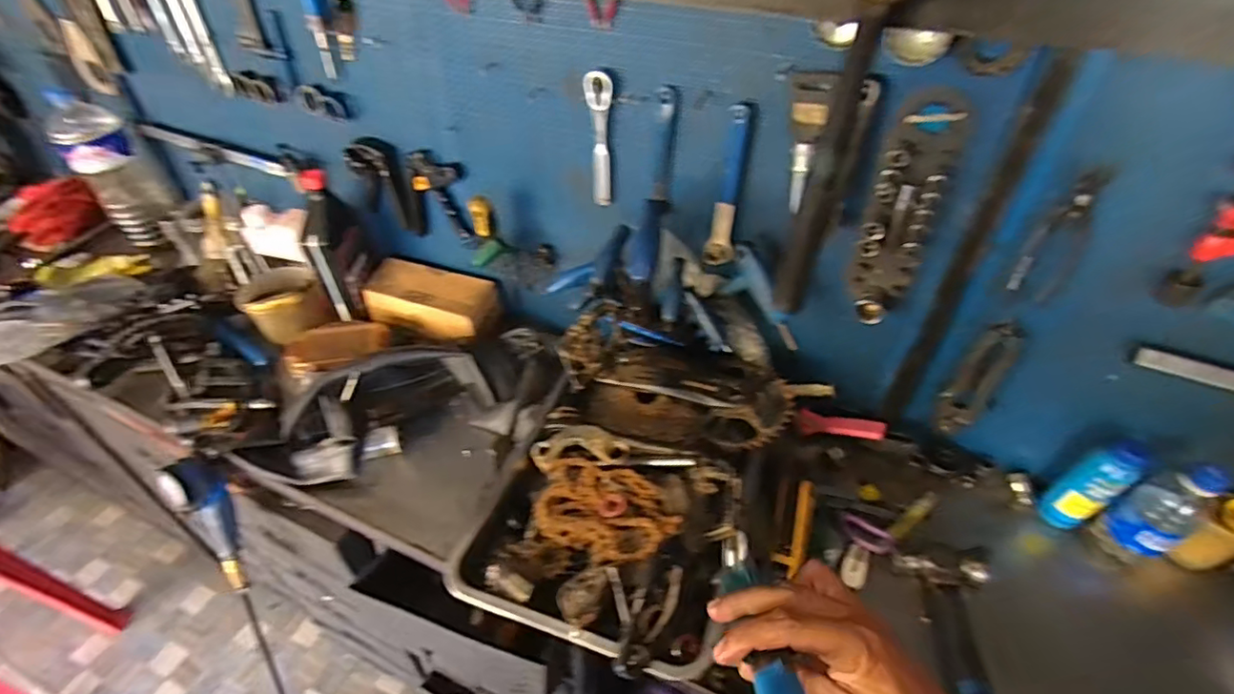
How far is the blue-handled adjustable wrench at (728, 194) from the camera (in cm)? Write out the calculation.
Edge pixels: (740, 102), (717, 265)
Physical span parallel to the image plane ≈ 19.8 cm
Span in the image = √((740 - 717)² + (265 - 102)²) = 165 px
Focal length ≈ 580 px
Distance = focal length · physical span / span in the image = 580 · 19.8 / 165 = 69.6 cm
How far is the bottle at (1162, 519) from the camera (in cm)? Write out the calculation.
Edge pixels: (1106, 553), (1220, 469)
Physical span parallel to the image plane ≈ 16.4 cm
Span in the image = √((1220 - 1106)² + (553 - 469)²) = 142 px
Distance = focal length · physical span / span in the image = 580 · 16.4 / 142 = 67.0 cm
